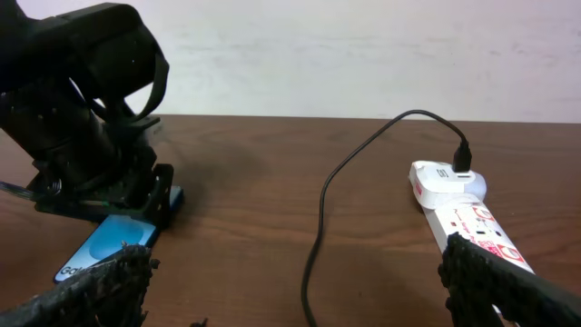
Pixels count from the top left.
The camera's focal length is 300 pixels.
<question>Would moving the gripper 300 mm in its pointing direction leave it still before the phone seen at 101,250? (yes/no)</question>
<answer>No.</answer>
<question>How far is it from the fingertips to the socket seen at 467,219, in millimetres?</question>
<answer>283</answer>
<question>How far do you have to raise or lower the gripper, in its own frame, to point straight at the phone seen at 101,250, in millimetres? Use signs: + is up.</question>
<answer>-142</answer>
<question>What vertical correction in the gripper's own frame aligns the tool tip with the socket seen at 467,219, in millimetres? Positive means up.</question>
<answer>-110</answer>
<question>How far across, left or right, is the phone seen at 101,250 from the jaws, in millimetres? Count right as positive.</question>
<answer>-199</answer>
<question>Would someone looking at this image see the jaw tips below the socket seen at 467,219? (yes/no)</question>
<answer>Yes.</answer>
